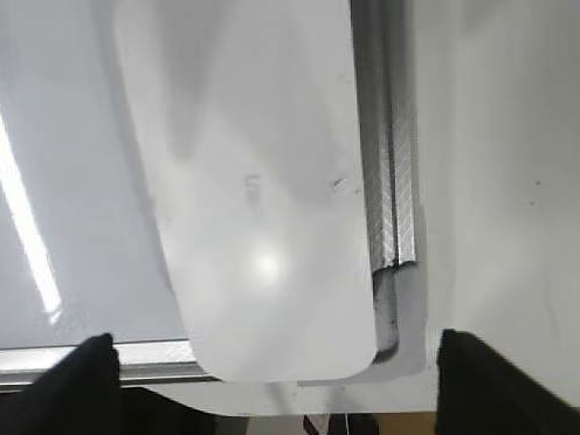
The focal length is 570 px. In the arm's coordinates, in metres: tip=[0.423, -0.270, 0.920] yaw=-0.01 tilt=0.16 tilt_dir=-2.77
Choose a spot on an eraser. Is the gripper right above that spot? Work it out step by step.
Eraser: at (256, 191)
Spot straight below the gripper: (299, 247)
Offset right in the image: about -0.013 m
Offset up in the image: about 0.017 m
Image right, in the arm's axes = (cos(yaw), sin(yaw)) = (cos(-0.01), sin(-0.01)) = (1.000, -0.010)
Image up, in the arm's axes = (-sin(yaw), cos(yaw)) = (0.010, 1.000)
Move = offset right * image right + offset up * image up = -0.013 * (1.000, -0.010) + 0.017 * (0.010, 1.000) = (-0.013, 0.017) m
Goal = tip + move = (0.423, -0.270) + (-0.013, 0.017) = (0.410, -0.253) m
Distance to move = sqrt((-0.013)^2 + 0.017^2) = 0.021 m
Lined up (within 0.02 m)? 0.021 >= 0.02, so no
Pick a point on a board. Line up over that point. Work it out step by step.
Board: at (22, 167)
Spot straight below the gripper: (299, 247)
Offset right in the image: about -0.101 m
Offset up in the image: about 0.009 m
Image right, in the arm's axes = (cos(yaw), sin(yaw)) = (cos(-0.01), sin(-0.01)) = (1.000, -0.010)
Image up, in the arm's axes = (-sin(yaw), cos(yaw)) = (0.010, 1.000)
Move = offset right * image right + offset up * image up = -0.101 * (1.000, -0.010) + 0.009 * (0.010, 1.000) = (-0.101, 0.010) m
Goal = tip + move = (0.423, -0.270) + (-0.101, 0.010) = (0.322, -0.260) m
Distance to move = sqrt((-0.101)^2 + 0.010^2) = 0.101 m
Lined up to begin with (within 0.02 m)? 0.101 >= 0.02, so no
